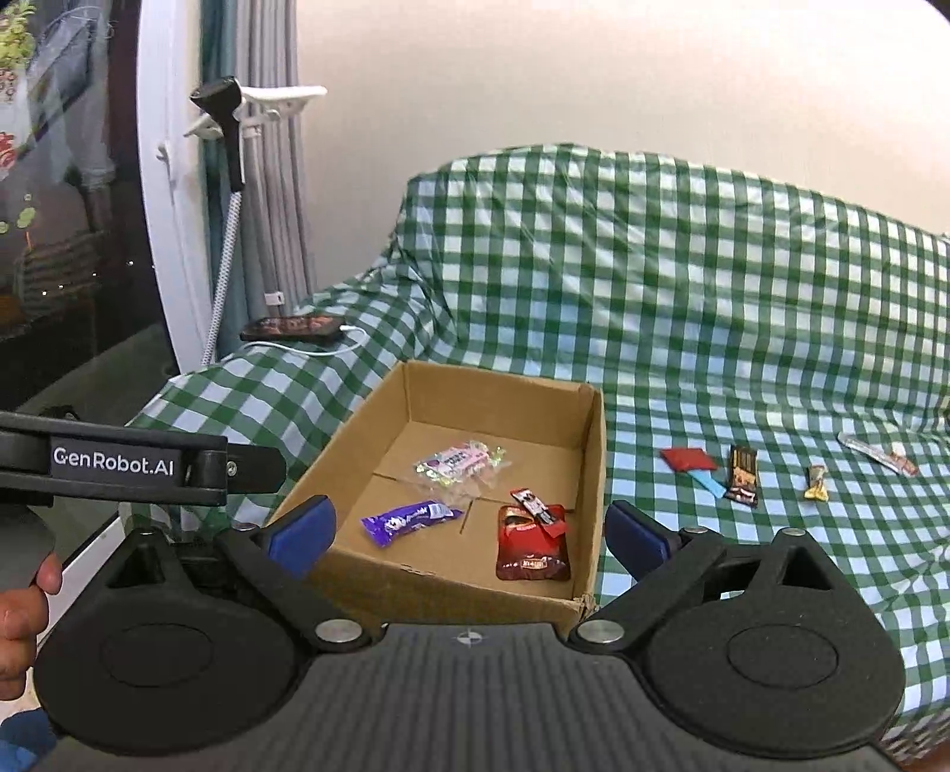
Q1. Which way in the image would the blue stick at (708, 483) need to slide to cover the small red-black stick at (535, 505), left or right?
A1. left

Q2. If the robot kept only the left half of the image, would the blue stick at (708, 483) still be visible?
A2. no

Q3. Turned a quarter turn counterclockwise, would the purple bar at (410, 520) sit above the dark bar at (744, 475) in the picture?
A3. no

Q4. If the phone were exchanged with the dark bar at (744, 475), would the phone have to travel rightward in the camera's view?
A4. yes

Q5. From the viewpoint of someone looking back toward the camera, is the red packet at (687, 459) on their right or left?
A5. left

